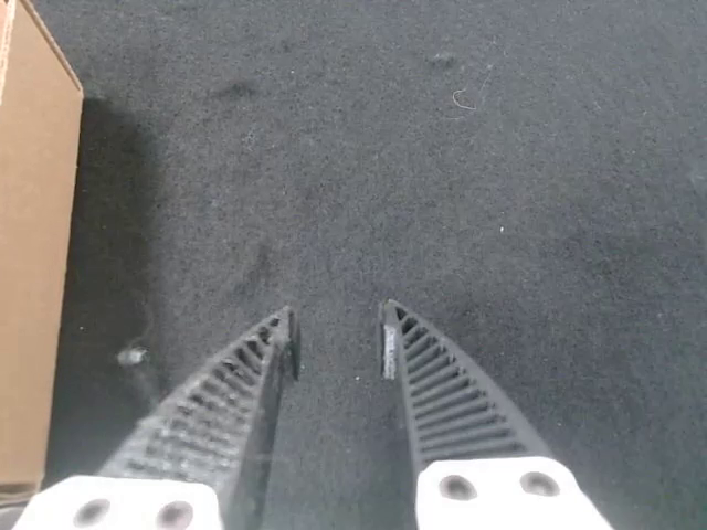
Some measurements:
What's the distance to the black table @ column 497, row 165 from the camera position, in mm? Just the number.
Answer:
192
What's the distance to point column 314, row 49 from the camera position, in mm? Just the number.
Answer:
212
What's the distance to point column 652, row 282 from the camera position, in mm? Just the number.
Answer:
174
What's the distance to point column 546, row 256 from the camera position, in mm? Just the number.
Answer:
178
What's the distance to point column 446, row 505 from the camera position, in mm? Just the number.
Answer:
75
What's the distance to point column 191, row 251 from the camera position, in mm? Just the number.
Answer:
177
